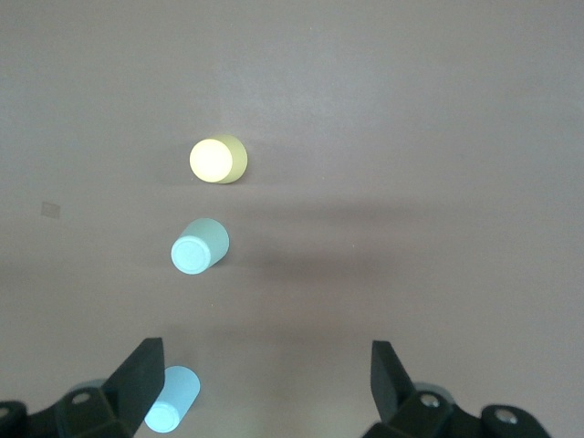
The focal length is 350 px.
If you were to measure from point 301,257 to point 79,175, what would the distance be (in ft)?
1.23

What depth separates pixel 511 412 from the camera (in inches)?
3.80

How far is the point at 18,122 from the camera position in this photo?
1.774 ft

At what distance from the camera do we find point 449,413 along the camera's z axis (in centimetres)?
10.1

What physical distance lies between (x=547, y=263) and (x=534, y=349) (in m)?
0.15

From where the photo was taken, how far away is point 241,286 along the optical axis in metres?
0.59

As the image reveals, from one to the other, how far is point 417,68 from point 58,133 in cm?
55.3

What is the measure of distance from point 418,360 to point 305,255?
0.27m

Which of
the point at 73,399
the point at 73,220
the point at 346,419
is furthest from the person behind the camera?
the point at 346,419

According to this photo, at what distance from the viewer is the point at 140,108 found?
0.53 metres

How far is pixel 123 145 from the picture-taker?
54.4cm

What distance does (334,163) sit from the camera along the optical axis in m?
0.54

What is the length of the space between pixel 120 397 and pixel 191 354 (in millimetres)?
545

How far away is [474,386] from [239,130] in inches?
23.25

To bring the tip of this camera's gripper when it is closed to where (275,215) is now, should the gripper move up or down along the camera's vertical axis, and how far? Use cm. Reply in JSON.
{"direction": "up", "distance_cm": 6.7}

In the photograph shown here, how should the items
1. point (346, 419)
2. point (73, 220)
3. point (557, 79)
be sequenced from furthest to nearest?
point (346, 419) > point (73, 220) > point (557, 79)

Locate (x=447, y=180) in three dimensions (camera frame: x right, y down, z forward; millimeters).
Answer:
(236, -62, 543)

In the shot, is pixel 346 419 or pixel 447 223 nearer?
pixel 447 223

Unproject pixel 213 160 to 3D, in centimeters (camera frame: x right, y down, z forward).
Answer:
(-10.6, -7.9, 46.5)

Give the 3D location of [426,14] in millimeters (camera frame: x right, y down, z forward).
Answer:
(188, -293, 497)

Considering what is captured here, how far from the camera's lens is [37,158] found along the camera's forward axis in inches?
21.70

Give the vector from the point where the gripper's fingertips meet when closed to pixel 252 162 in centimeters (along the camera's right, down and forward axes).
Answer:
(-5.4, -14.8, 38.2)

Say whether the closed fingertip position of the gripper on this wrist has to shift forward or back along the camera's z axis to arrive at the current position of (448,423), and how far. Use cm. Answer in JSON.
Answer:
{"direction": "back", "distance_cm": 6.5}

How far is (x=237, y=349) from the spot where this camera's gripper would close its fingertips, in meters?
0.48

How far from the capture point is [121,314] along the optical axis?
602mm

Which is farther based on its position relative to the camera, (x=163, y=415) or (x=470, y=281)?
(x=470, y=281)

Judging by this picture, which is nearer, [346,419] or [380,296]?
[380,296]
